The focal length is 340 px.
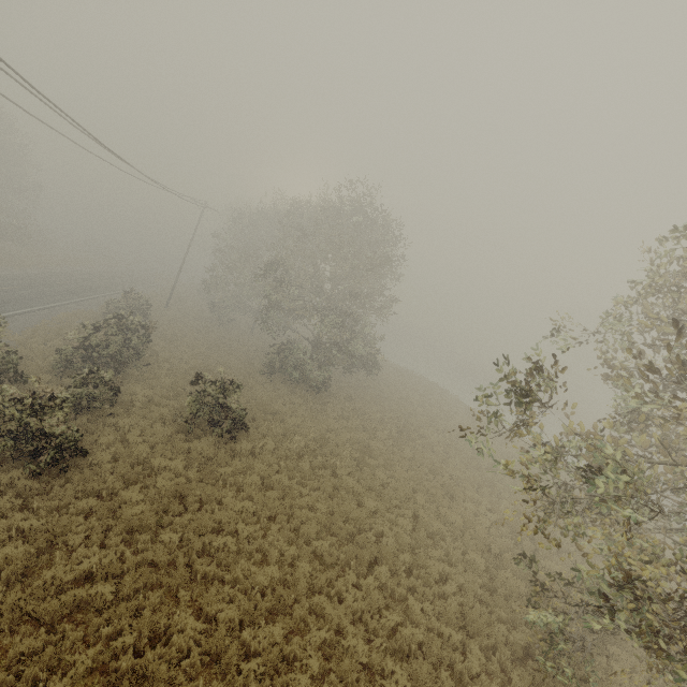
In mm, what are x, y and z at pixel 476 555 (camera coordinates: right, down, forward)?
(4679, 7483, 12125)

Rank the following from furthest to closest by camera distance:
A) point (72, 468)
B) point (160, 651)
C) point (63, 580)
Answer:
1. point (72, 468)
2. point (63, 580)
3. point (160, 651)

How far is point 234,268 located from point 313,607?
27679 millimetres

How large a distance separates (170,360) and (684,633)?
24.4m

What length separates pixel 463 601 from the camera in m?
10.7

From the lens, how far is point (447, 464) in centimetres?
1978

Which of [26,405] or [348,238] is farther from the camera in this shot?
[348,238]

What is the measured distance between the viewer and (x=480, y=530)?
554 inches

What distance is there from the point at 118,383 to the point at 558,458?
15.4 meters

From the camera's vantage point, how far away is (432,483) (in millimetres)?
16984

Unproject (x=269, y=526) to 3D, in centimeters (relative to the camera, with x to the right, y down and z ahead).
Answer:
(-245, 610, 1145)

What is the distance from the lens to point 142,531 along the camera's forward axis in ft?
31.2

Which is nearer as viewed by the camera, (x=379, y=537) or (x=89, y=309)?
(x=379, y=537)

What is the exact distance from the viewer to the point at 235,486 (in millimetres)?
12836

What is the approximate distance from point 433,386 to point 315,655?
33.3m

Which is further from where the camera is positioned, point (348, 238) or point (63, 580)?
point (348, 238)

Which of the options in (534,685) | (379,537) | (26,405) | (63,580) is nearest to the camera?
(63,580)

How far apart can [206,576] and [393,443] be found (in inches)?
515

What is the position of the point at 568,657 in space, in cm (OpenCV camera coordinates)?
(571, 797, 872)

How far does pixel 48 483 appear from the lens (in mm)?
10391

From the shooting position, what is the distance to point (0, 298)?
23625mm

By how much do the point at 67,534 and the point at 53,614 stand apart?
243 cm
